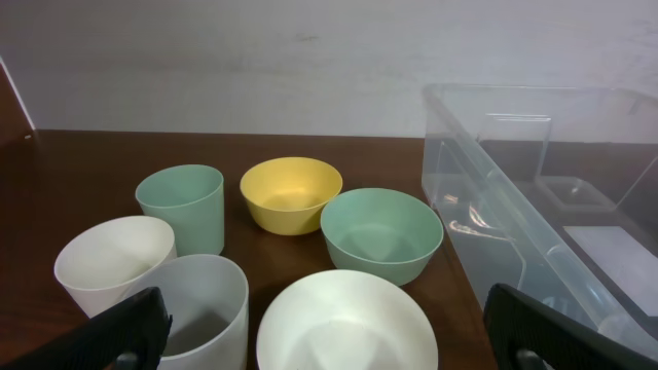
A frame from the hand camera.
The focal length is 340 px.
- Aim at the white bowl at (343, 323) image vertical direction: Down
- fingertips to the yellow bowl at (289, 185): 35.6 centimetres
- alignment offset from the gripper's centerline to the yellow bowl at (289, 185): Left 5.5 centimetres / down 12.4 centimetres
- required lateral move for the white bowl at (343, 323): Right
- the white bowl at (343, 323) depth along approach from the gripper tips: 12.6 centimetres
